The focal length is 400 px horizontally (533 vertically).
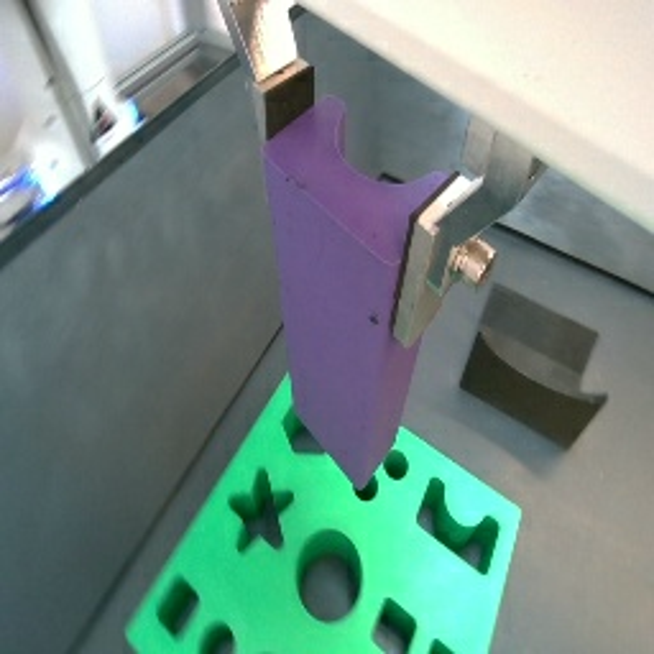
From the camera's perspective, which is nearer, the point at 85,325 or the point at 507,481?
the point at 85,325

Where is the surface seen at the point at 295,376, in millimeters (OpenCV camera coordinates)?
(-14, 20, 233)

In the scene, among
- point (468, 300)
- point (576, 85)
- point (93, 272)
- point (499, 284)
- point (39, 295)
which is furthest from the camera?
point (468, 300)

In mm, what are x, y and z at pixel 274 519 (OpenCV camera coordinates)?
(-42, 135, 378)

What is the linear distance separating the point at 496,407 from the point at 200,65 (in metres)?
0.81

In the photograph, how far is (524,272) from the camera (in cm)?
53.5

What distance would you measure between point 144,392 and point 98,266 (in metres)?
0.10

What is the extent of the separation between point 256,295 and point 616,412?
16.18 inches

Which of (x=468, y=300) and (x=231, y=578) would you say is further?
(x=468, y=300)

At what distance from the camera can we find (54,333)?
33.7cm

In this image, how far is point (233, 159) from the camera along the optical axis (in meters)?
0.46

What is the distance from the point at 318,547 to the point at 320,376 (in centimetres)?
19.0

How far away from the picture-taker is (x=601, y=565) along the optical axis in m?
0.36

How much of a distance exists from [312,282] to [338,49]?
0.52 metres

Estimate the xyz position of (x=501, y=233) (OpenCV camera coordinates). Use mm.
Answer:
(262, -104, 572)

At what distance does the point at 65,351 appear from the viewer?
0.34 meters

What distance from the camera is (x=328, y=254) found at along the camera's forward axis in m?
0.14

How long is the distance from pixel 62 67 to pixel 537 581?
623mm

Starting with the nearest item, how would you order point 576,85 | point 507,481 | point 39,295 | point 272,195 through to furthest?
point 576,85 → point 272,195 → point 39,295 → point 507,481

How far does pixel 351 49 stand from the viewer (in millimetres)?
598

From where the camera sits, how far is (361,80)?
613mm

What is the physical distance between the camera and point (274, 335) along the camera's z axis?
1.576ft
